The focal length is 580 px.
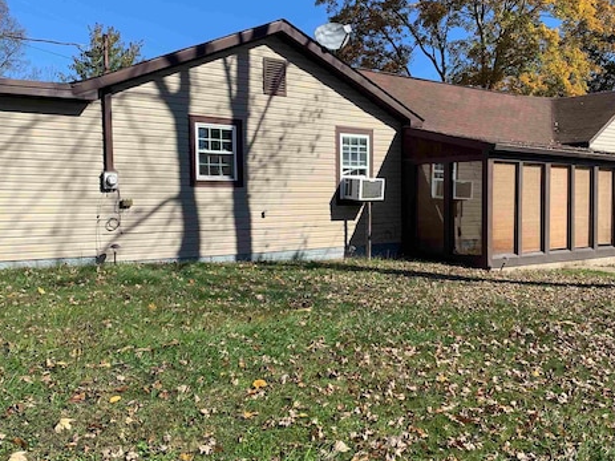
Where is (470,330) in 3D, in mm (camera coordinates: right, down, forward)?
(1781, 1084, 6180)

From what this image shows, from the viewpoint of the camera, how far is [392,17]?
90.6 ft

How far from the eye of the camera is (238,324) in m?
6.05

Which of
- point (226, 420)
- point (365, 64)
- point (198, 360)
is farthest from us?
point (365, 64)

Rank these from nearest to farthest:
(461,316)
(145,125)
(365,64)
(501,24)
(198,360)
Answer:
(198,360) → (461,316) → (145,125) → (501,24) → (365,64)

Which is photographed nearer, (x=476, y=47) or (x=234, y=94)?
(x=234, y=94)

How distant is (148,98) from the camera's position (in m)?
9.95

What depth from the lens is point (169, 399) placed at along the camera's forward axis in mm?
4217

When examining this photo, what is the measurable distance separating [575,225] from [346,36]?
261 inches

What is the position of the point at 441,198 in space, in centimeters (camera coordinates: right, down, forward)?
(283, -67, 1193)

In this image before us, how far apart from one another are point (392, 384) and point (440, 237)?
304 inches

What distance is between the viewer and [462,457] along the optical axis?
144 inches

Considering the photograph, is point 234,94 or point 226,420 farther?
point 234,94

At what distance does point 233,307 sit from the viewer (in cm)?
683

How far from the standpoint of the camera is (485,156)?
1068cm

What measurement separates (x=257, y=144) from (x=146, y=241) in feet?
8.89

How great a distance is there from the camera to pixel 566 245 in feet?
40.9

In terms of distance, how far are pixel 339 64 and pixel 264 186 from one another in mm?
2963

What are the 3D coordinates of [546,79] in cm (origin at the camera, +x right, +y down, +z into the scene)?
(1039, -658, 2415)

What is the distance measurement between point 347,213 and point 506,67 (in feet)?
52.9

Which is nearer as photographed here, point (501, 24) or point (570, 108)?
point (570, 108)

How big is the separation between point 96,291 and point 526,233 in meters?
8.38

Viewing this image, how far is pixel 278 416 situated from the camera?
4.05 metres
